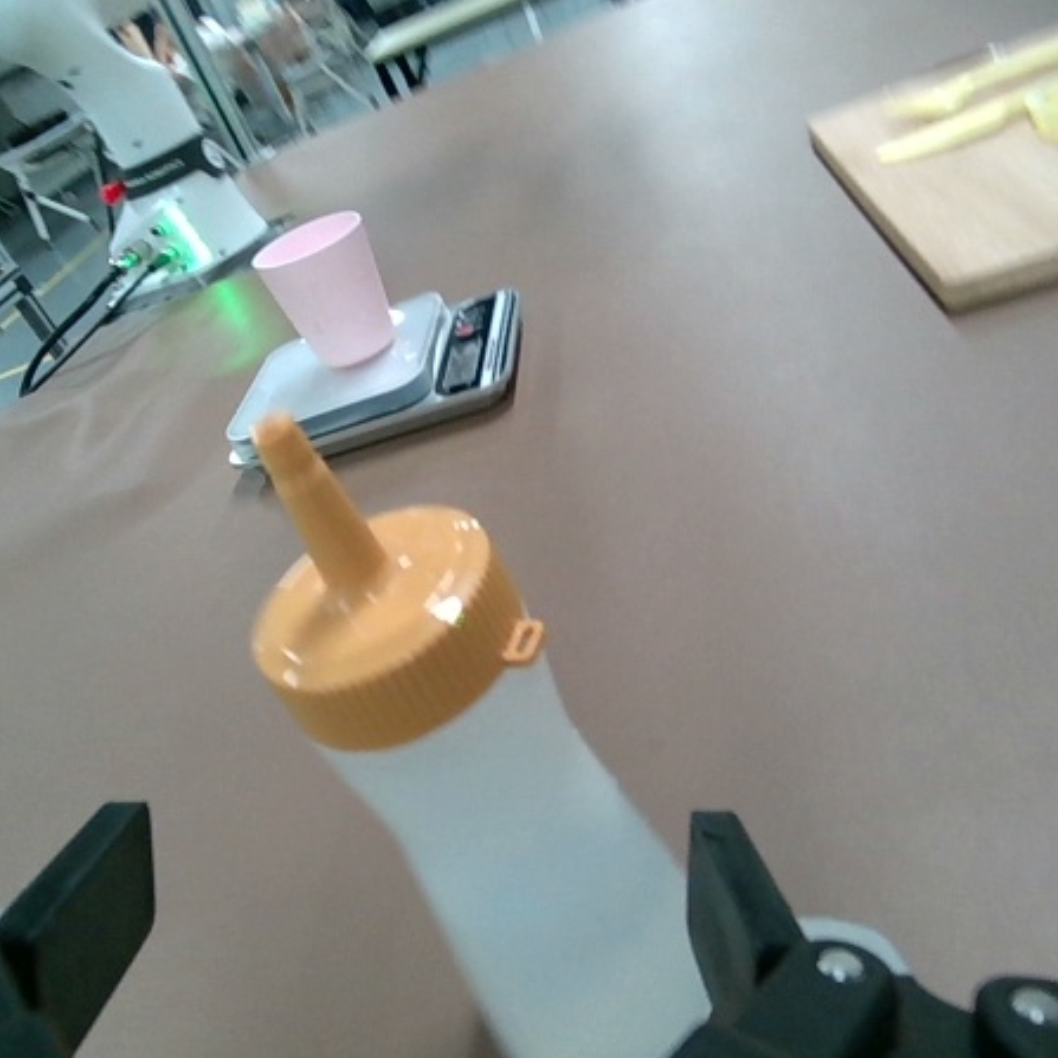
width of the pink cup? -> 64mm.
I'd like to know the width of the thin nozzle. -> 11mm.
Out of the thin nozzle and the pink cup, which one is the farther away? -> The pink cup.
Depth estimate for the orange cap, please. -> 166mm.
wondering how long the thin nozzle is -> 38mm.
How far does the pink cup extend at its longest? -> 97mm.
